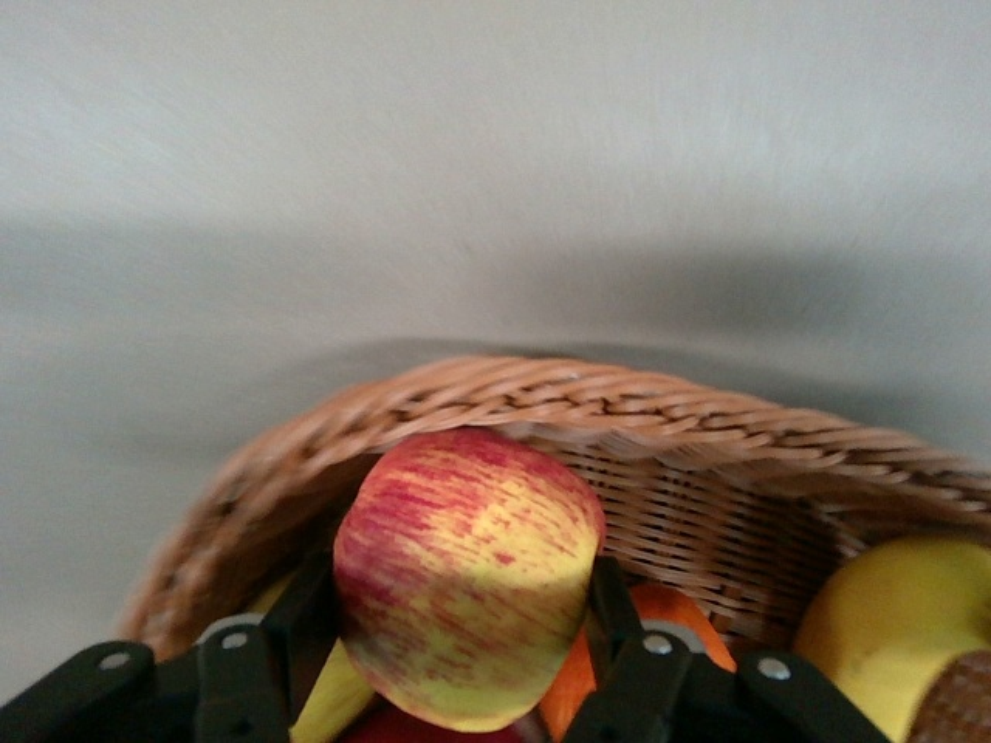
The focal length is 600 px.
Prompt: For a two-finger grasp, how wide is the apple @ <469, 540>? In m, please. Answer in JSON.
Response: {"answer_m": 0.062}

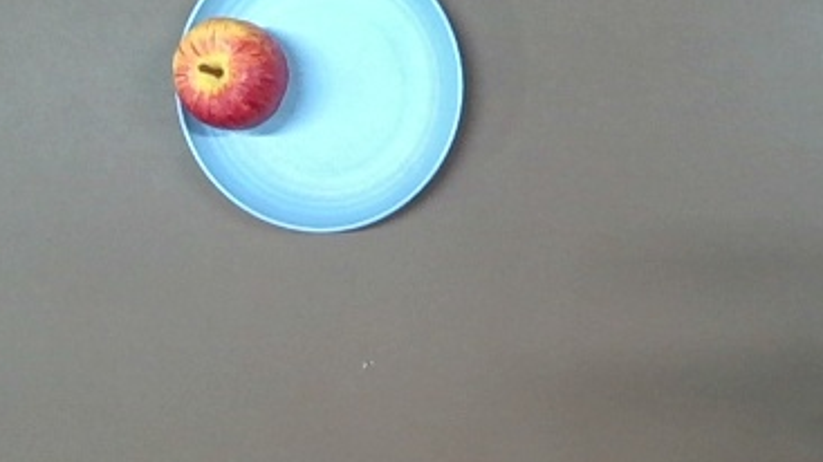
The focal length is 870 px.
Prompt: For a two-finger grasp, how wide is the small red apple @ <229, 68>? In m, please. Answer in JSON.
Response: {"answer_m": 0.074}

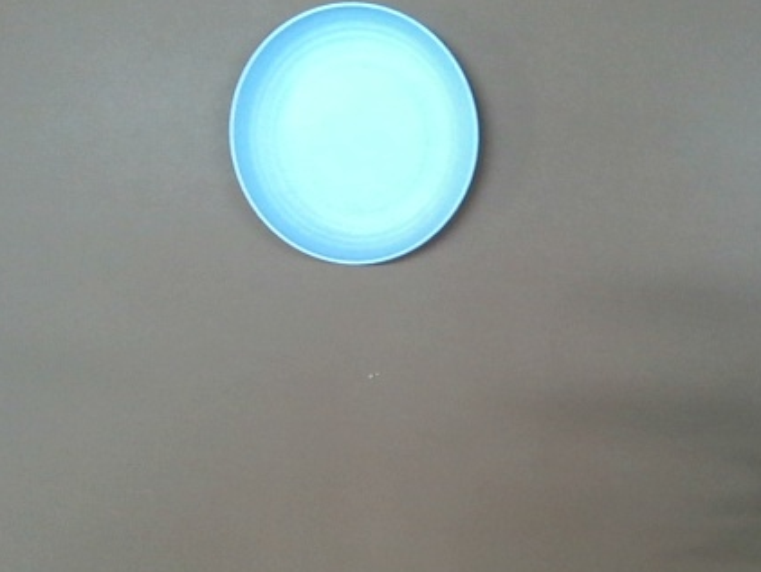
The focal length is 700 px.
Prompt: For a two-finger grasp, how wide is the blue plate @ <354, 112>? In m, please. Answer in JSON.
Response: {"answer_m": 0.200}

